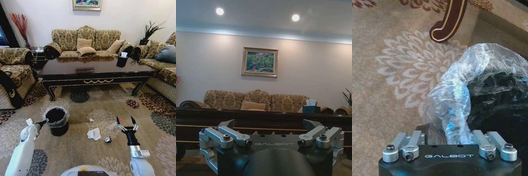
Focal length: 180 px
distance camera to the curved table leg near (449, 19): 0.666 m
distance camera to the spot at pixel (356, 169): 0.349 m
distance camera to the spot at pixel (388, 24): 0.687 m
